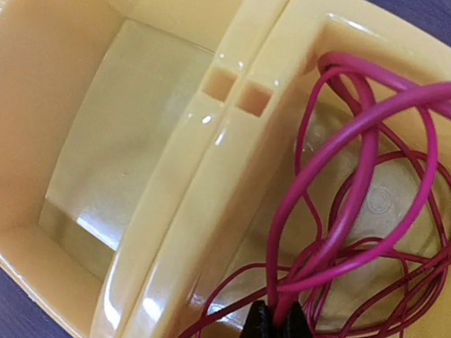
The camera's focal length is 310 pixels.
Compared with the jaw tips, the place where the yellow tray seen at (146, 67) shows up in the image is higher.
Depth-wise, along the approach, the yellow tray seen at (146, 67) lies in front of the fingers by 0.094 m.
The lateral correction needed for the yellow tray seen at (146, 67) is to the left.
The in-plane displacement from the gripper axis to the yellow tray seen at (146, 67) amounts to 0.068 m left and 0.069 m up.
